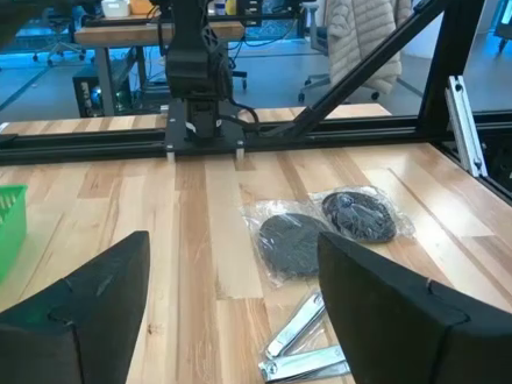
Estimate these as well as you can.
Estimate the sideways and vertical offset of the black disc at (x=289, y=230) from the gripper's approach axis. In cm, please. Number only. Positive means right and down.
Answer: (8.1, 13.6)
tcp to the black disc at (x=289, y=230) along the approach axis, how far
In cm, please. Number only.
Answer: 27.3
